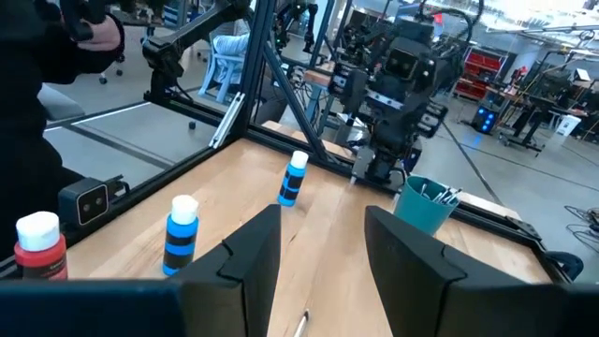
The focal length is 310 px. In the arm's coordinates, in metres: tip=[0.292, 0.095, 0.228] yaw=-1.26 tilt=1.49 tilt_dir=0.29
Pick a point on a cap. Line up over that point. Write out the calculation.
Cap: pixel (38, 228)
Spot straight below the gripper: below the image
Offset right in the image ≈ -0.196 m
Offset up in the image ≈ 0.112 m
Image right, in the arm's axes = (cos(yaw), sin(yaw)) = (cos(-1.26), sin(-1.26)) = (0.306, -0.952)
Image up, in the arm's axes = (-sin(yaw), cos(yaw)) = (0.952, 0.306)
Move = offset right × image right + offset up × image up = -0.196 × (0.306, -0.952) + 0.112 × (0.952, 0.306) = (0.047, 0.221) m
Goal = tip + move = (0.292, 0.095) + (0.047, 0.221) = (0.339, 0.316) m
Distance to move = √(0.047² + 0.221²) = 0.226 m
Lined up before the move (within 0.02 m)? 0.226 ≥ 0.02, so no
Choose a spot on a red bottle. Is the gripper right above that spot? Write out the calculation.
Red bottle: pixel (40, 247)
Spot straight below the gripper: below the image
Offset right in the image ≈ -0.193 m
Offset up in the image ≈ 0.109 m
Image right, in the arm's axes = (cos(yaw), sin(yaw)) = (cos(-1.26), sin(-1.26)) = (0.306, -0.952)
Image up, in the arm's axes = (-sin(yaw), cos(yaw)) = (0.952, 0.306)
Move = offset right × image right + offset up × image up = -0.193 × (0.306, -0.952) + 0.109 × (0.952, 0.306) = (0.045, 0.217) m
Goal = tip + move = (0.292, 0.095) + (0.045, 0.217) = (0.337, 0.312) m
Distance to move = √(0.045² + 0.217²) = 0.222 m
Lined up (within 0.02 m)? 0.222 ≥ 0.02, so no
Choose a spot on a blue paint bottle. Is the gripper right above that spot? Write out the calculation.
Blue paint bottle: pixel (183, 221)
Spot straight below the gripper: below the image
Offset right in the image ≈ -0.098 m
Offset up in the image ≈ 0.180 m
Image right, in the arm's axes = (cos(yaw), sin(yaw)) = (cos(-1.26), sin(-1.26)) = (0.306, -0.952)
Image up, in the arm's axes = (-sin(yaw), cos(yaw)) = (0.952, 0.306)
Move = offset right × image right + offset up × image up = -0.098 × (0.306, -0.952) + 0.180 × (0.952, 0.306) = (0.141, 0.148) m
Goal = tip + move = (0.292, 0.095) + (0.141, 0.148) = (0.433, 0.243) m
Distance to move = √(0.141² + 0.148²) = 0.204 m
Lined up (within 0.02 m)? 0.204 ≥ 0.02, so no
